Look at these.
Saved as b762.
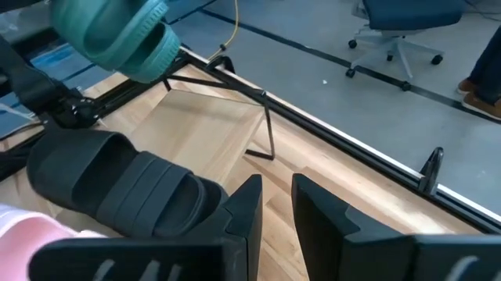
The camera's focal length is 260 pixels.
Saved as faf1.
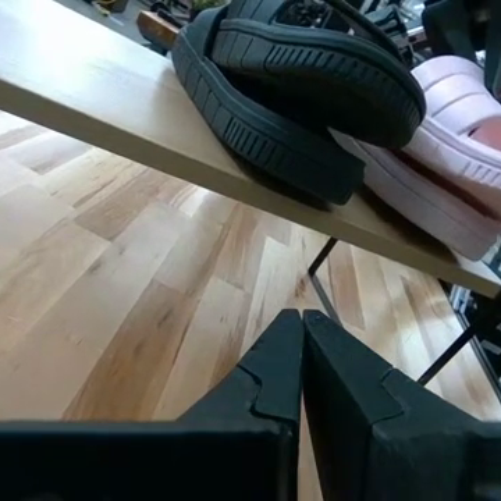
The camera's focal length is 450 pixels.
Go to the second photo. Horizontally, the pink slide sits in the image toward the right.
